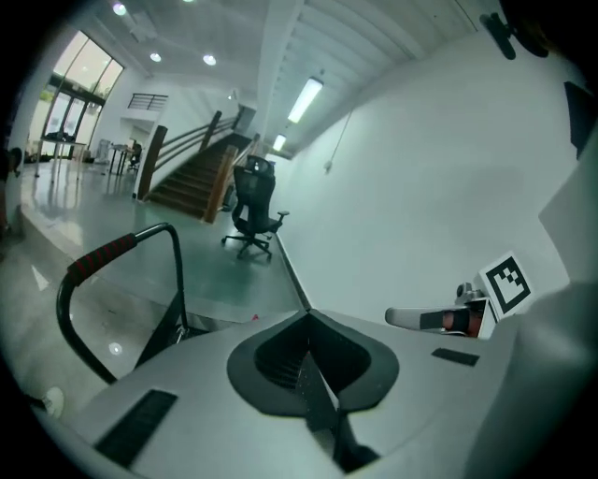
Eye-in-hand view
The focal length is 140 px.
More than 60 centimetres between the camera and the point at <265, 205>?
yes
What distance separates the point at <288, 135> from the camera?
345.4 centimetres
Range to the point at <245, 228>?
146.1 centimetres
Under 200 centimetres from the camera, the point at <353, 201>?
yes
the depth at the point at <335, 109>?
192.1 centimetres
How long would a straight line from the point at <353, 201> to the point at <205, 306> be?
123.9 centimetres
